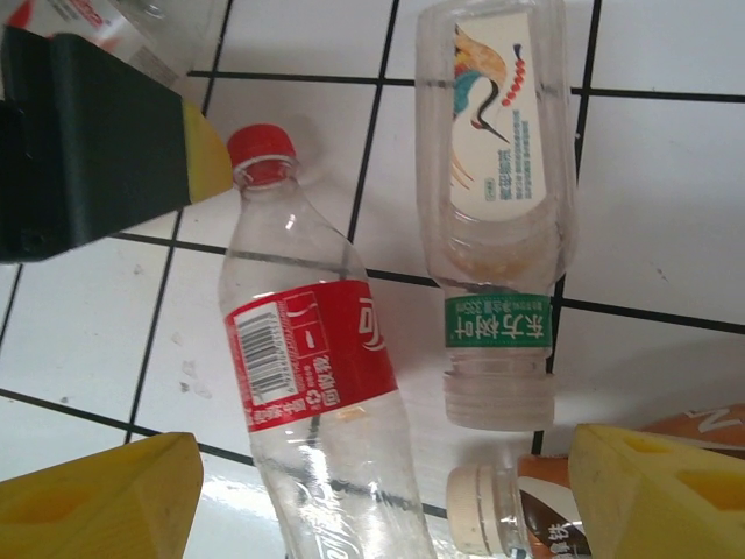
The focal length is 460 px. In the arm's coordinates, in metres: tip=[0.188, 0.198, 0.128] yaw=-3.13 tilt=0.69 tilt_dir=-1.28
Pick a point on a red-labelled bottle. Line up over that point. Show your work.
Red-labelled bottle: pixel (327, 422)
Where the gripper would land: (441, 410)
Gap right in the picture ~ -0.032 m
Gap up in the picture ~ 0.001 m
Picture right, in the arm's axes = (cos(yaw), sin(yaw)) = (cos(-3.13), sin(-3.13)) = (-1.000, -0.012)
Picture up, in the arm's axes = (-sin(yaw), cos(yaw)) = (0.012, -1.000)
Move = gap right * picture right + gap up * picture up = -0.032 * (-1.000, -0.012) + 0.001 * (0.012, -1.000) = (0.032, -0.001) m
Goal = tip + move = (0.188, 0.198) + (0.032, -0.001) = (0.220, 0.197) m
Distance to move = sqrt(0.032**2 + (-0.001)**2) = 0.032 m
Lined up before moving (within 0.02 m)? 0.032 >= 0.02, so no
